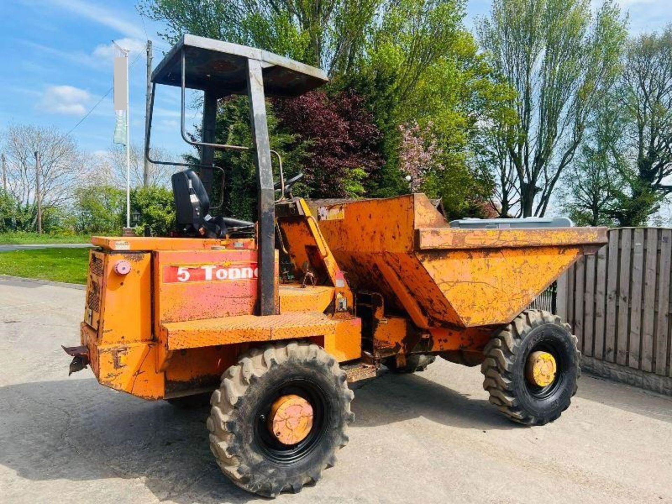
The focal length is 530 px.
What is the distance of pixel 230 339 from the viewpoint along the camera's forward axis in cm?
346

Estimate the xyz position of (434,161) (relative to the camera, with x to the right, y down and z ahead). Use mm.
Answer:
(3901, -3583, 20984)

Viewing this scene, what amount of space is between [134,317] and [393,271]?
79.3 inches

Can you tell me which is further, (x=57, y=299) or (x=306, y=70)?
(x=57, y=299)

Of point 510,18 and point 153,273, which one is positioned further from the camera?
point 510,18

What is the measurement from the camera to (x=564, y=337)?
4973 mm

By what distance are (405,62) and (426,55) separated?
85 cm

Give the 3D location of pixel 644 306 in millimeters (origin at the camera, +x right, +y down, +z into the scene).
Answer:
(3439, 610, 5922)

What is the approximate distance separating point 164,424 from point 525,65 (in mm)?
25940

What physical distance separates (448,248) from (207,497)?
2431 millimetres

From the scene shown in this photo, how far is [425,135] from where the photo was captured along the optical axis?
20.1 metres

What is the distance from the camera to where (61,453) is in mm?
4102

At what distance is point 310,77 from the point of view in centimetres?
444

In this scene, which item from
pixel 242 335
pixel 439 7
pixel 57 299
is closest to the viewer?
pixel 242 335

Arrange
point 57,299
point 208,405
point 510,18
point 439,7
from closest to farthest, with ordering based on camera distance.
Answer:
point 208,405
point 57,299
point 439,7
point 510,18

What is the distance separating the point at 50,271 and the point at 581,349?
1512cm

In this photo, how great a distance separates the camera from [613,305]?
20.6 ft

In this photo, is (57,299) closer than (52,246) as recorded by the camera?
Yes

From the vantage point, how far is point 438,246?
4008mm

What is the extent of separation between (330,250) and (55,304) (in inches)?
336

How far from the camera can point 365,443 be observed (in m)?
4.27

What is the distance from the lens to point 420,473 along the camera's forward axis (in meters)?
3.75

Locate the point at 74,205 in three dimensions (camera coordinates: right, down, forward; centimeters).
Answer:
(-2172, -385, 4416)
